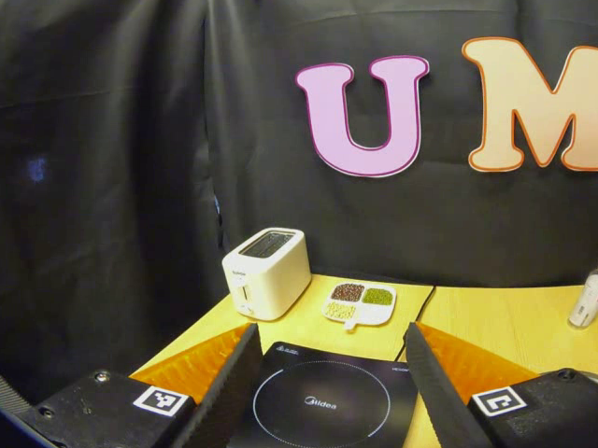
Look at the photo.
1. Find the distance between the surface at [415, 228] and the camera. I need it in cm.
61.3 centimetres from the camera.
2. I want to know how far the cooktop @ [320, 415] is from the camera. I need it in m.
Close to 0.335 metres.
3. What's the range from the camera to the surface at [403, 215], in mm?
Estimated at 614 millimetres.
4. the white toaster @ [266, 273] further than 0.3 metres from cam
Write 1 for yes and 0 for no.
1
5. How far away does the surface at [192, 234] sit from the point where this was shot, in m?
I'd estimate 0.826 metres.
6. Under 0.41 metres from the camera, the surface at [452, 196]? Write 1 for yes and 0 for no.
0
